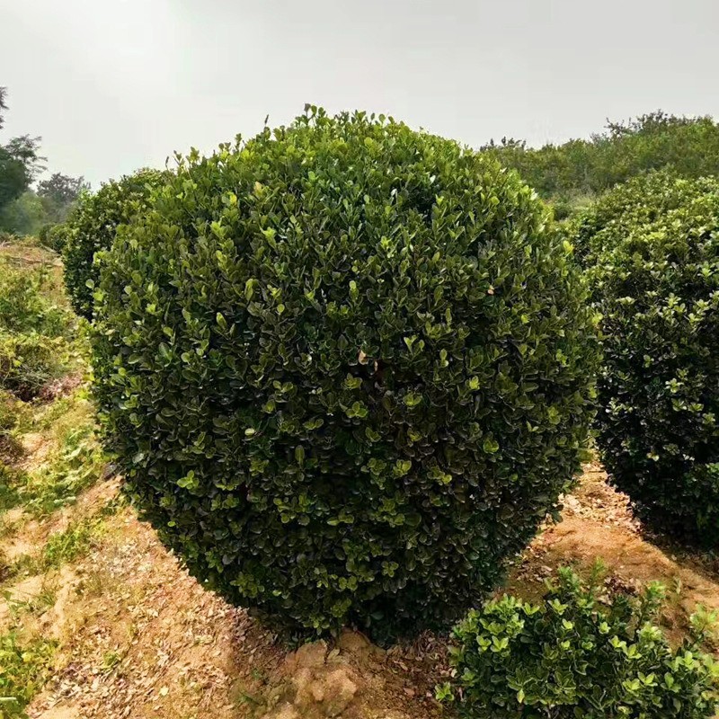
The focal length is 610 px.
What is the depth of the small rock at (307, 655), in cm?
363.9
